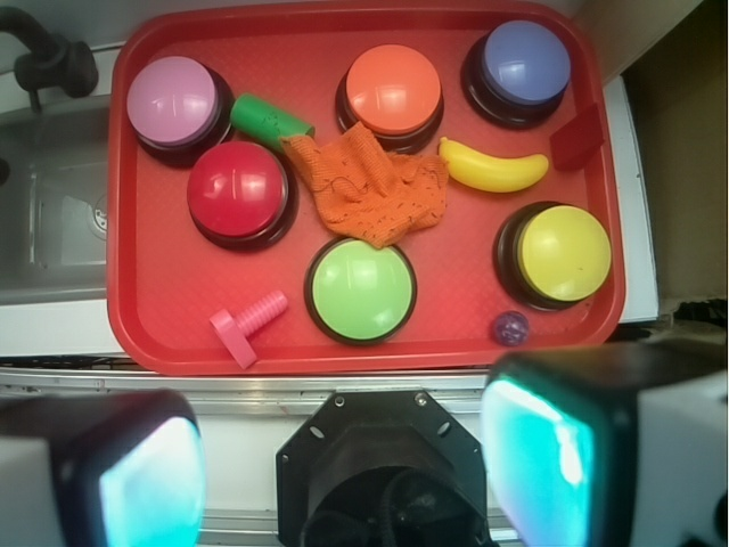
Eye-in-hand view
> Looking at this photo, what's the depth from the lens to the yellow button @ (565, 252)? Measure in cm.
The yellow button @ (565, 252) lies at roughly 26.9cm from the camera.
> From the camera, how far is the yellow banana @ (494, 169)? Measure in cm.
Looking through the camera, the yellow banana @ (494, 169) is about 28.1cm away.
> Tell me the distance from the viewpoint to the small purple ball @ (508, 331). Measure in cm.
From the viewpoint of this photo, the small purple ball @ (508, 331) is 28.4cm away.
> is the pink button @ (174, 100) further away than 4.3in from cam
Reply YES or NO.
YES
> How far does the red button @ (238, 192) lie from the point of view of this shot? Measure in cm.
The red button @ (238, 192) has a depth from the camera of 26.4cm.
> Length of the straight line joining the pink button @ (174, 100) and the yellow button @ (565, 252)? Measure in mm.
As the crow flies, the pink button @ (174, 100) to the yellow button @ (565, 252) is 307mm.
